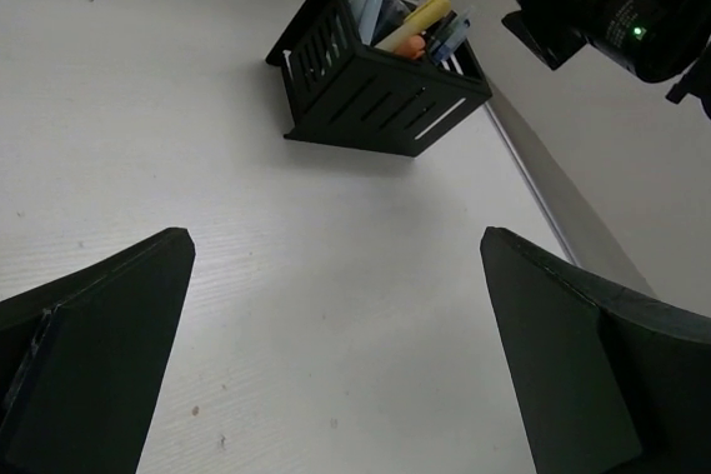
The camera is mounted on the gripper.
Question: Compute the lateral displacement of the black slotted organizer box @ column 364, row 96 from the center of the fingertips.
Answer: right by 0.016 m

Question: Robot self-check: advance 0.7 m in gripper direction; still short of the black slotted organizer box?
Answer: no

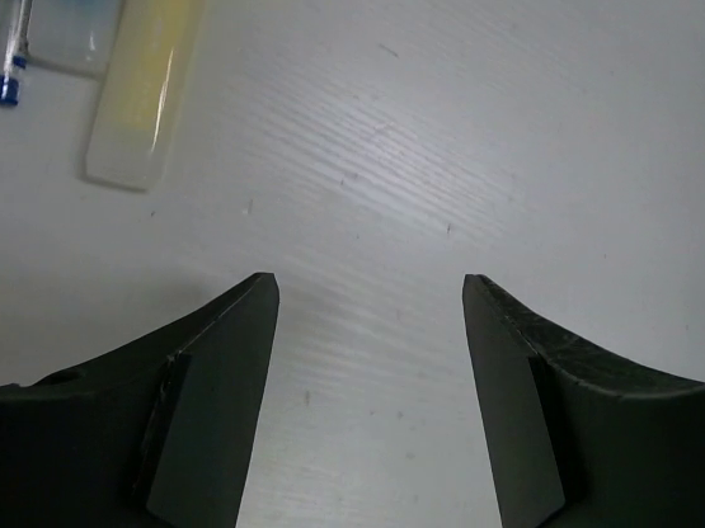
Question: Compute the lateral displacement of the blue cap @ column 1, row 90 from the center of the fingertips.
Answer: left by 0.115 m

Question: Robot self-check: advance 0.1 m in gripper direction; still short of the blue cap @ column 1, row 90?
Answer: no

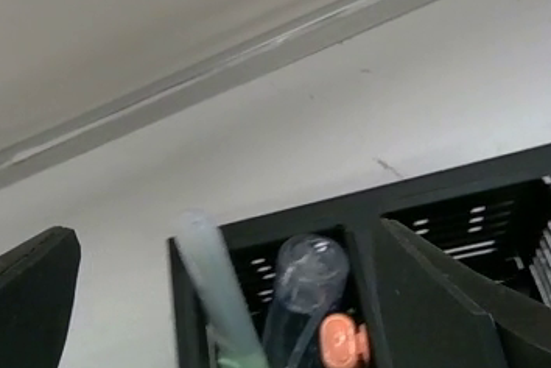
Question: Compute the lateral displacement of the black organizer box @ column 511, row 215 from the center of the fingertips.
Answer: right by 0.135 m

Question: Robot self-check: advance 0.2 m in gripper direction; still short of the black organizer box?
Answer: no

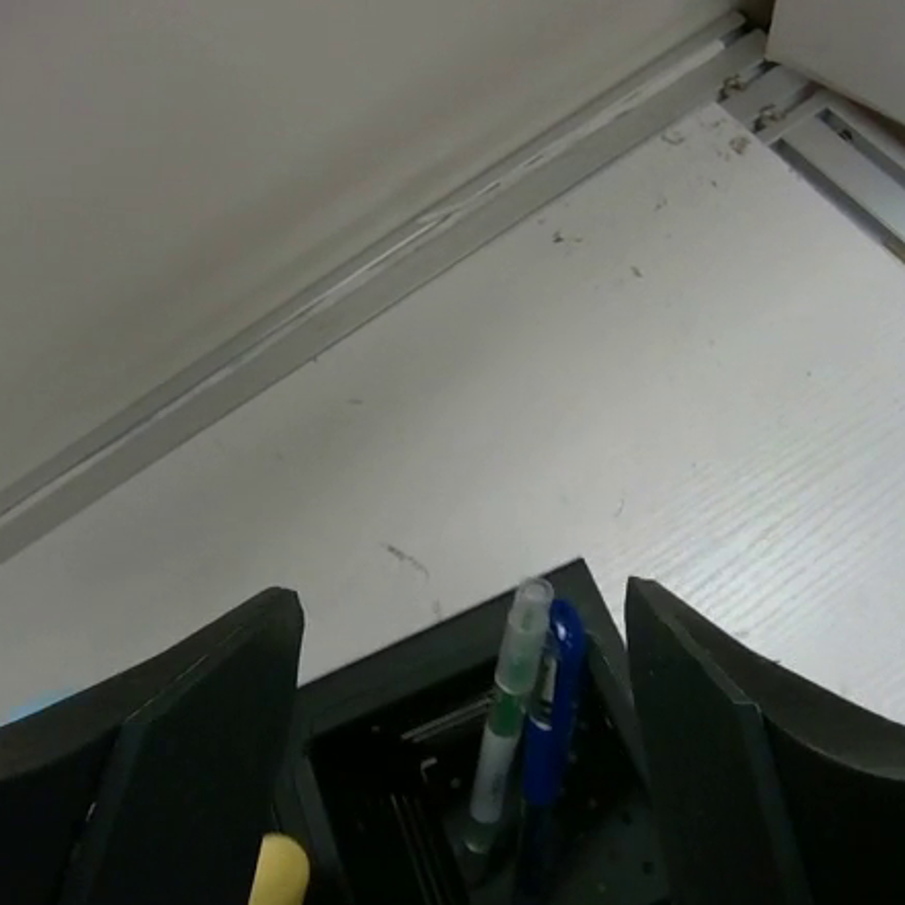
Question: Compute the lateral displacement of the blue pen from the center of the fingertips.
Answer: right by 0.021 m

